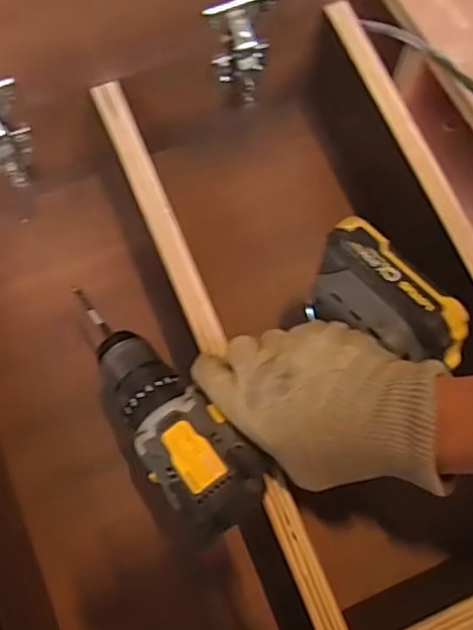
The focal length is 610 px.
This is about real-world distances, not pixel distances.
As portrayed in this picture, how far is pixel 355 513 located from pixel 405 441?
0.785 ft

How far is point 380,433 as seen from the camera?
0.34m

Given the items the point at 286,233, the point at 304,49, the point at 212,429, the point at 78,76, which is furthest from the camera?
the point at 286,233

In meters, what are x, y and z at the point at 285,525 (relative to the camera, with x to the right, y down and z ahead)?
(0.034, 0.143, 0.413)

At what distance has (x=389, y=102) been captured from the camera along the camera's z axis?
0.51 m

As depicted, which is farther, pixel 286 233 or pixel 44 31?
pixel 286 233

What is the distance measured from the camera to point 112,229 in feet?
2.01

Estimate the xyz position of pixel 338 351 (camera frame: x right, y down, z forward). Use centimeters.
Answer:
(6.1, 2.2, 36.7)

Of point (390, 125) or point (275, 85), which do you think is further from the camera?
point (275, 85)

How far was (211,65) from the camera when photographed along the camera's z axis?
21.48 inches

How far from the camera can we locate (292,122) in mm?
640

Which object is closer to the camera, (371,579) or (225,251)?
(371,579)

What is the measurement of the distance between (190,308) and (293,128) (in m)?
0.28

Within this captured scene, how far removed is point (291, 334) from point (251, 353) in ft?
0.10

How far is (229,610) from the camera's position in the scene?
519 millimetres

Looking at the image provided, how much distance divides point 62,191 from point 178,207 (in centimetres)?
12.2

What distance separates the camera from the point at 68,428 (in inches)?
21.70

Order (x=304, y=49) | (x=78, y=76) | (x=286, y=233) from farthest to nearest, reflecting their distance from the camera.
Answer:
(x=286, y=233) > (x=304, y=49) > (x=78, y=76)

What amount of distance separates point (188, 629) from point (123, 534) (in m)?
0.10

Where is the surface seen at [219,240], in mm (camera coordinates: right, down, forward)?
(-18, -81, 668)

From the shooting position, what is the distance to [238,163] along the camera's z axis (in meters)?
0.66

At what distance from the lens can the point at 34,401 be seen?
555 mm

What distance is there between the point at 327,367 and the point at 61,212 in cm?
36.6
